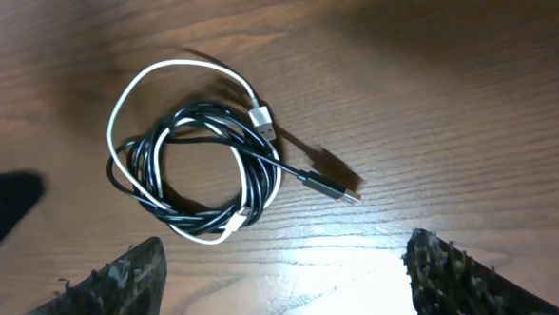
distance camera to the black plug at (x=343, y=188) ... 0.213 meters
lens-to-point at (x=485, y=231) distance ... 0.201 meters
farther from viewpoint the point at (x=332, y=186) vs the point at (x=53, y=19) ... the point at (x=53, y=19)
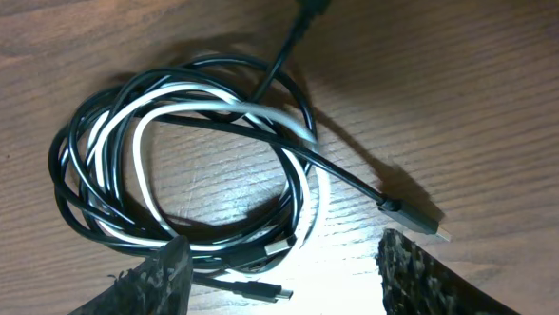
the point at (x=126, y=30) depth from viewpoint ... 0.155 meters
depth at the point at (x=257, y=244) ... 0.170 meters
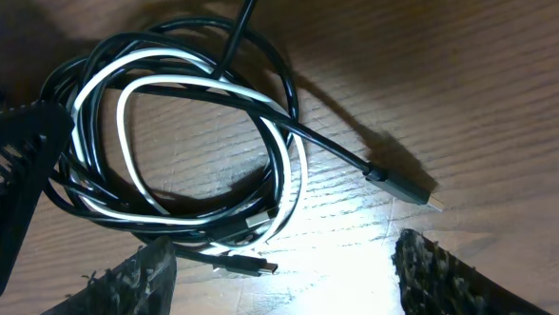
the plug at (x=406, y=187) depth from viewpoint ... 0.149 meters
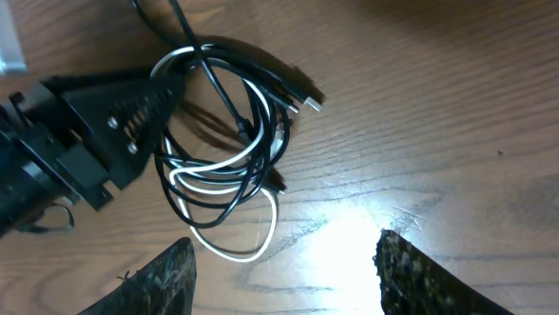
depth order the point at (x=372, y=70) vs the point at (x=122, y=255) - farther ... the point at (x=122, y=255)
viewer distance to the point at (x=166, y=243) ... 0.305 meters
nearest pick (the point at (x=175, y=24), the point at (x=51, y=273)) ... the point at (x=175, y=24)
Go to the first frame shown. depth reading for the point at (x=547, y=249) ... 0.191 meters
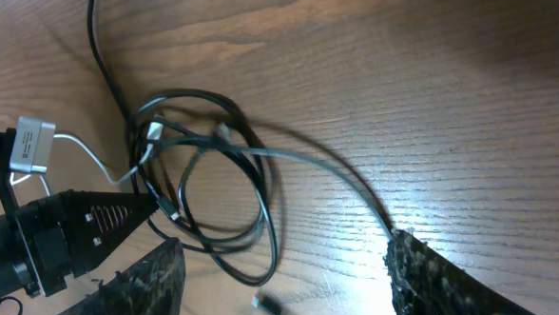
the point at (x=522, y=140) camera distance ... 0.149 meters
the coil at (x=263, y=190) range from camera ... 0.238 meters
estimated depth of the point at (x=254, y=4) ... 0.207 meters
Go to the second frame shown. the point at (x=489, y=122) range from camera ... 0.152 meters
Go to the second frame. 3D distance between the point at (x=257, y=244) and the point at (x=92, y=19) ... 0.145 meters
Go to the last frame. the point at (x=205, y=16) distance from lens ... 0.230 meters
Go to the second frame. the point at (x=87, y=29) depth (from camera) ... 0.156 meters
